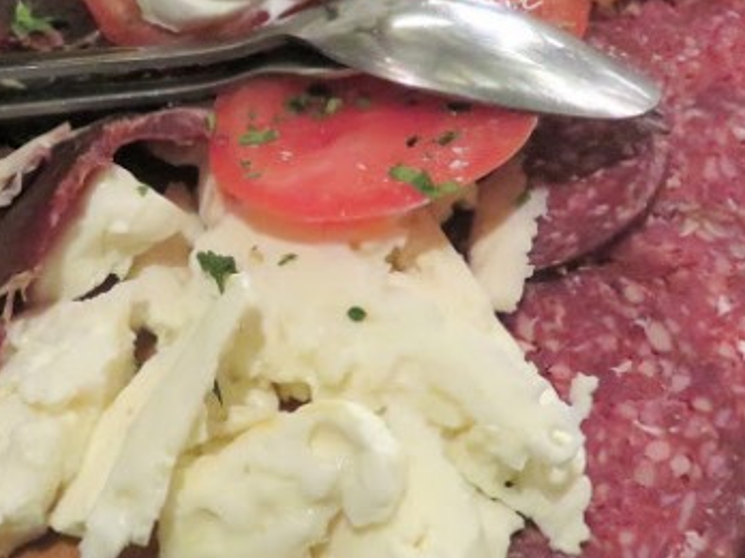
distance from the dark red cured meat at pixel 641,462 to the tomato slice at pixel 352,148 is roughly 3.3 in
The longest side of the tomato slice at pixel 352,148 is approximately 2.5 in.
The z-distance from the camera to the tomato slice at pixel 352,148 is 14.3 in.
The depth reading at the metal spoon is 14.7 in.
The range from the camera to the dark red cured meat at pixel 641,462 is 13.6 in.
